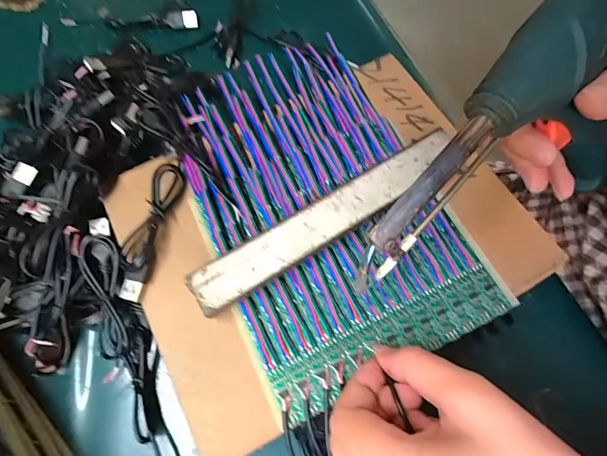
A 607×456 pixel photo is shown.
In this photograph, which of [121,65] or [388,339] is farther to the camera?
[121,65]

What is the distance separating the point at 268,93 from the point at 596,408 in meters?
0.32

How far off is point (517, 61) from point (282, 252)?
0.519ft

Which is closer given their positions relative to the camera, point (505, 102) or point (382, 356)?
point (505, 102)

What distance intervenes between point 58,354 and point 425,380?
9.47 inches

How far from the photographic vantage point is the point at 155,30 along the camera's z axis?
360 mm

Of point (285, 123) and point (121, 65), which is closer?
point (285, 123)

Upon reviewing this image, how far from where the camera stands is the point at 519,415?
0.15 m

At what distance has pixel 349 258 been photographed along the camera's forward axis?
0.24 m

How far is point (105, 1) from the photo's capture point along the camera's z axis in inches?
14.85

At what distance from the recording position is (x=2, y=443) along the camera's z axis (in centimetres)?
21.0

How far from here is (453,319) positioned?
8.73 inches

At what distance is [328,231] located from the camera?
0.22m

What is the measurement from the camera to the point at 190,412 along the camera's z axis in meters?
0.21

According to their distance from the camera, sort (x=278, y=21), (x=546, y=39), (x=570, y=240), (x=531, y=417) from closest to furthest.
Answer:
(x=531, y=417), (x=546, y=39), (x=570, y=240), (x=278, y=21)

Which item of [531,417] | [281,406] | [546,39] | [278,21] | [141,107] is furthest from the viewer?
[278,21]

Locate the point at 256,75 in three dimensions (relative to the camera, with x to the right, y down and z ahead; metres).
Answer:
(-0.038, -0.123, 0.287)

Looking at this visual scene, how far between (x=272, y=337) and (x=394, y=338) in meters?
0.07

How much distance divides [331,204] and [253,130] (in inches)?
3.60

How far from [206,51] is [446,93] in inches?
44.09

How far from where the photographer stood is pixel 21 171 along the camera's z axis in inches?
9.56

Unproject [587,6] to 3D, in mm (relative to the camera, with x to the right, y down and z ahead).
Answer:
(133, -104, 166)

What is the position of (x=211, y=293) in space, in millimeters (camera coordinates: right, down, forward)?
(-54, 38, 209)
